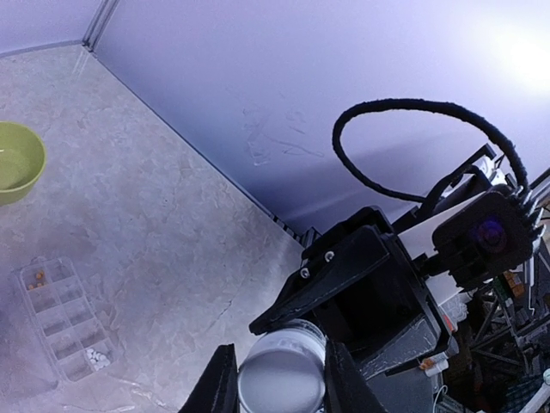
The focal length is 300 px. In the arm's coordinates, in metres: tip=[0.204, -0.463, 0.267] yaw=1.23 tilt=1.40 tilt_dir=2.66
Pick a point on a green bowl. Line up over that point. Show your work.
Green bowl: at (21, 146)
Going straight down, the gripper lands at: (279, 357)
Error right in the picture ≈ -0.240 m
Error up in the picture ≈ 0.234 m
Picture right, in the arm's axes = (cos(yaw), sin(yaw)) = (cos(1.23), sin(1.23)) = (0.334, 0.942)
Picture up, in the arm's axes = (-sin(yaw), cos(yaw)) = (-0.942, 0.334)
Move = error right · picture right + error up · picture up = -0.240 · (0.334, 0.942) + 0.234 · (-0.942, 0.334) = (-0.301, -0.148) m
New position = tip + move = (0.204, -0.463) + (-0.301, -0.148) = (-0.097, -0.611) m
Length of the move = √((-0.301)² + (-0.148)²) = 0.335 m
Lined up to begin with (within 0.02 m)? 0.335 ≥ 0.02, so no
